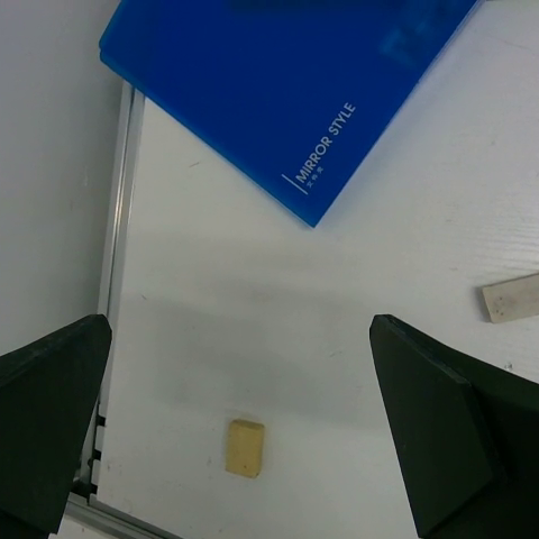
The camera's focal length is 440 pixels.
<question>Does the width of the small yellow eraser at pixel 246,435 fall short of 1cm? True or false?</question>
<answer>False.</answer>
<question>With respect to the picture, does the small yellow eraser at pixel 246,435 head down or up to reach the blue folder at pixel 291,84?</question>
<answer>Up.</answer>
